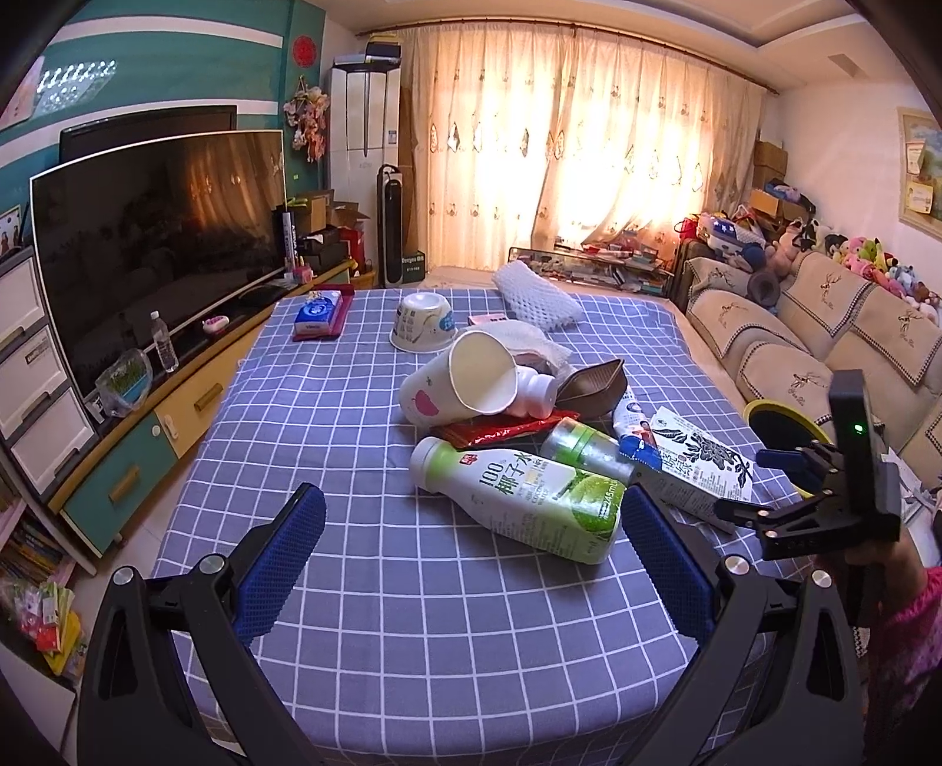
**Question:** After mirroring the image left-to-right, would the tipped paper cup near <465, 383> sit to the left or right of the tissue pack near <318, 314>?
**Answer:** Left.

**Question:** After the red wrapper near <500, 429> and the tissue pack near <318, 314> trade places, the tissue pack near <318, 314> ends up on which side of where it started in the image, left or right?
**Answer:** Right.

